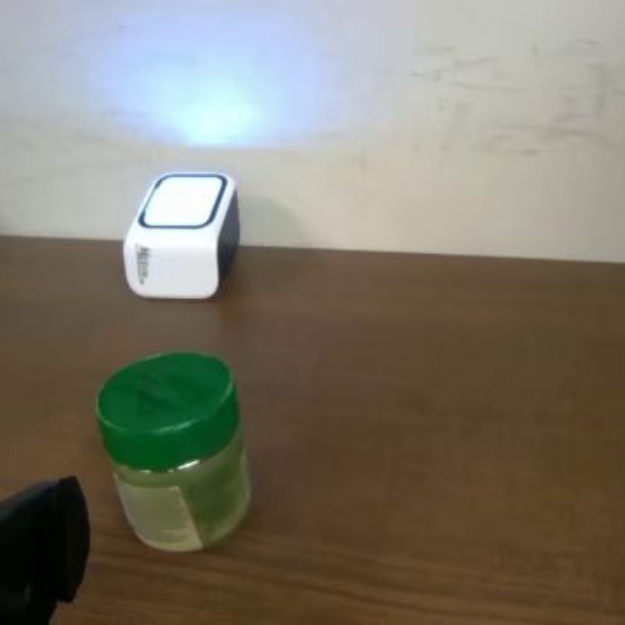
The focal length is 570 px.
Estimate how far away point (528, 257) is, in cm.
61.9
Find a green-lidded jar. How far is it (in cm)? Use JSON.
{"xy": [167, 405], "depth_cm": 26.2}
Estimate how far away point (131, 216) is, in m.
0.668
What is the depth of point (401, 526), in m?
0.305
